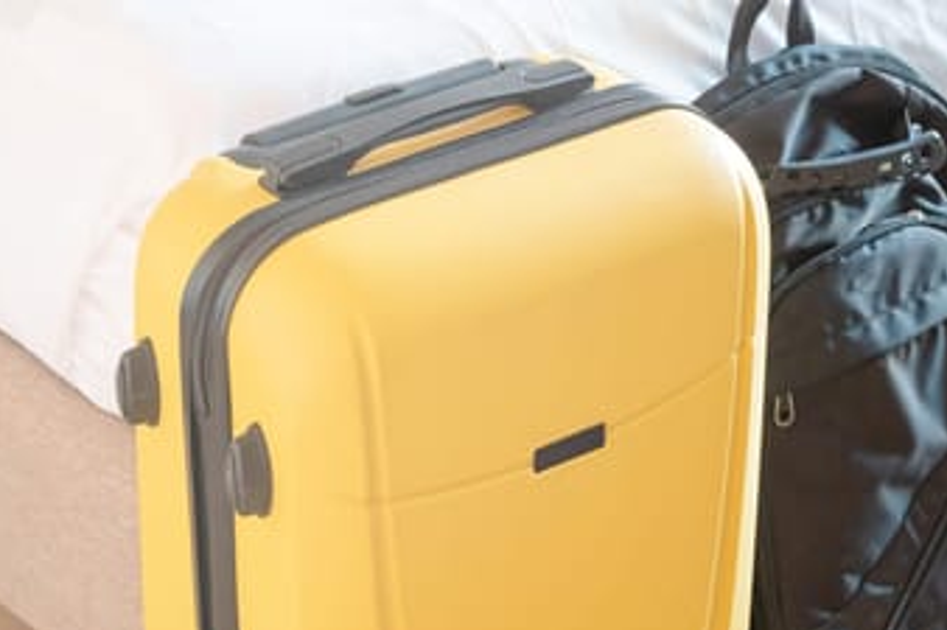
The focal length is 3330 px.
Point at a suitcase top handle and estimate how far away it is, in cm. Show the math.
Pixel: (402, 119)
Edges: (236, 161), (581, 65)
Size in the image = sqrt((581 - 236)**2 + (161 - 65)**2) = 358 px
Actual size ~ 22.5 cm
Distance from the camera = focal length * actual size / size in the image = 3330 * 22.5 / 358 = 209.3 cm
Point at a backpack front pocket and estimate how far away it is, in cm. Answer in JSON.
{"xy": [889, 471], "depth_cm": 243.2}
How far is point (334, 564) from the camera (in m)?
2.042
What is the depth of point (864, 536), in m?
2.435
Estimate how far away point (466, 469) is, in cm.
205.0
